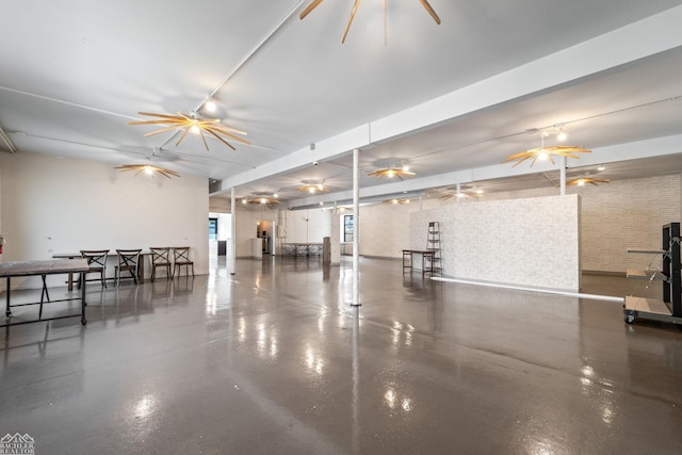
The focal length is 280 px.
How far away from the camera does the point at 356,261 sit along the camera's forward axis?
5.36 meters

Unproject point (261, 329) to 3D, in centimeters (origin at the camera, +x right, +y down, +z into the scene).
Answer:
(-110, 142, 386)

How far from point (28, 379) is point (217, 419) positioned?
2013 millimetres

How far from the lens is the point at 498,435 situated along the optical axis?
1814mm

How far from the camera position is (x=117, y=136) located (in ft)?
19.8

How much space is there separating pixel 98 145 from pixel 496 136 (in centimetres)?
898

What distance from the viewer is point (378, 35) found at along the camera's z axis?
3.01 meters

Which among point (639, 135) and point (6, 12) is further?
point (639, 135)

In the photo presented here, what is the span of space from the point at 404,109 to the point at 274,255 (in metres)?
13.9

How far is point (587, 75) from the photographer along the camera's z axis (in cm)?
307

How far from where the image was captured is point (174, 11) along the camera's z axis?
2658mm

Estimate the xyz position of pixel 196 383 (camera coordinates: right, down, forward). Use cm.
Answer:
(-127, 137, 246)

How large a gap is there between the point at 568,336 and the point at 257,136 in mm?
6400

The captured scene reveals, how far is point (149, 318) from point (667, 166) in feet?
41.9

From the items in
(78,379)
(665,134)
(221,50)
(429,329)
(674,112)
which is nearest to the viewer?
(78,379)

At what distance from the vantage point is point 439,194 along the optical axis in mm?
12422

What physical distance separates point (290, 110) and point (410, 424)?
15.2 feet

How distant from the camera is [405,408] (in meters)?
2.08

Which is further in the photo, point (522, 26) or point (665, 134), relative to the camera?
point (665, 134)

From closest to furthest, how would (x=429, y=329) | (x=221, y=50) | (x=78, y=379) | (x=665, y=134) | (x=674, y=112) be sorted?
(x=78, y=379), (x=221, y=50), (x=429, y=329), (x=674, y=112), (x=665, y=134)

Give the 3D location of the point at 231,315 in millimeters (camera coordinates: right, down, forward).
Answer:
(-1786, 1447, 4566)

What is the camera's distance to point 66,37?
9.83ft
